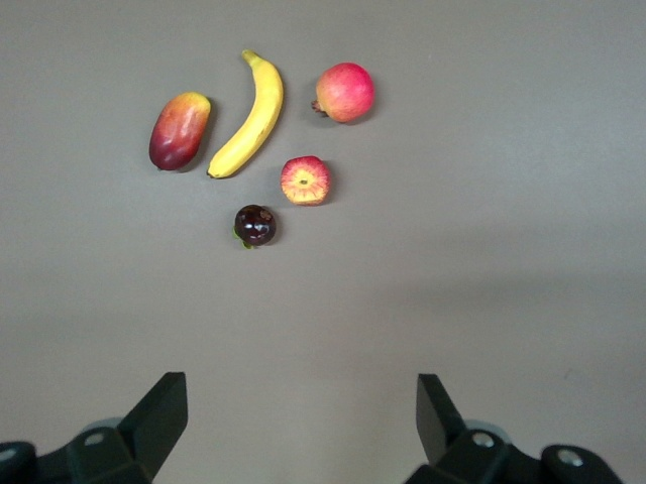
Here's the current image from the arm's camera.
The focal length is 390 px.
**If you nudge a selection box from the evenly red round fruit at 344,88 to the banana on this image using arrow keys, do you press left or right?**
left

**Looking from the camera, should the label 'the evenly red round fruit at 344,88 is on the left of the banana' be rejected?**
yes

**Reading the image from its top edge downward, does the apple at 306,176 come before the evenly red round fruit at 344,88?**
no

